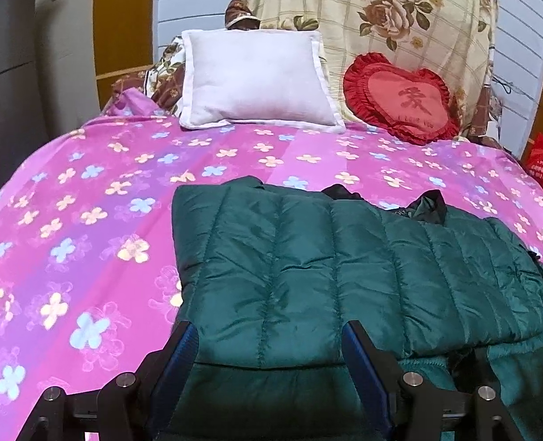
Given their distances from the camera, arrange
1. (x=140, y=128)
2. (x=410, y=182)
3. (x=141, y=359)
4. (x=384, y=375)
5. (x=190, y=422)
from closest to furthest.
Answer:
(x=384, y=375)
(x=190, y=422)
(x=141, y=359)
(x=410, y=182)
(x=140, y=128)

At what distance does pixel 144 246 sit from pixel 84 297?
0.086 m

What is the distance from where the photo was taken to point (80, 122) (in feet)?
3.813

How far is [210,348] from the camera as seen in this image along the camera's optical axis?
145 mm

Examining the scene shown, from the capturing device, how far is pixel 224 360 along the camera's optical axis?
14.3 centimetres

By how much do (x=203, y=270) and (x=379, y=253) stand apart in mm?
133

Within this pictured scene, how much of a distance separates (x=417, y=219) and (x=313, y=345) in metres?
0.223

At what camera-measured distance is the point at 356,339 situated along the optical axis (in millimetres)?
94

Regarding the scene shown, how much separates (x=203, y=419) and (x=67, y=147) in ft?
1.977

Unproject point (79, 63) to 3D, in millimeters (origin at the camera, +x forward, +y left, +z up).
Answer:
(947, 946, 832)

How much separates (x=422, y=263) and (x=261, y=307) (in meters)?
0.134

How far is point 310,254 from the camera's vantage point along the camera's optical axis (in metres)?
0.198

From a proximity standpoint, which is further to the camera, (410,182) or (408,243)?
(410,182)

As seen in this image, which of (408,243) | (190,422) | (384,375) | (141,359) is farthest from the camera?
(408,243)

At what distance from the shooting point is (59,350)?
15.9cm

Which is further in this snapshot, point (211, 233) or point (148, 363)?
point (211, 233)

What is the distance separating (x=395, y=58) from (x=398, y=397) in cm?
106.2

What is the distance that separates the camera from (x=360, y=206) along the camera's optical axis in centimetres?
24.7

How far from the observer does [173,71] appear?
0.725 m

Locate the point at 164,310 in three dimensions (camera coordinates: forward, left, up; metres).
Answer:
(0.208, 0.091, -0.074)

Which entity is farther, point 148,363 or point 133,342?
point 133,342

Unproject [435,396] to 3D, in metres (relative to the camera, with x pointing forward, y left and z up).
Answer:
(0.056, -0.049, -0.050)

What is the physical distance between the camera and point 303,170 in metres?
0.438
